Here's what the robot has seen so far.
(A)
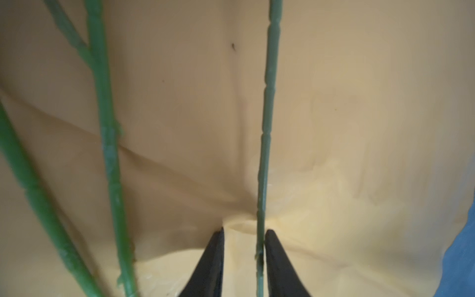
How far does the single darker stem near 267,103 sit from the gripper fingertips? about 7.4 cm
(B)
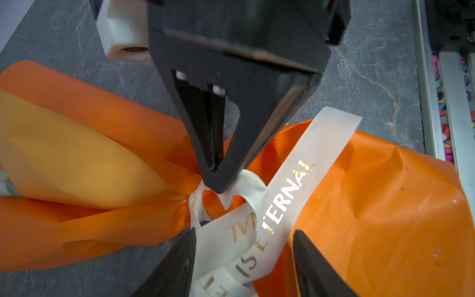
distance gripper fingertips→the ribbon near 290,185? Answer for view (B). about 4.6 cm
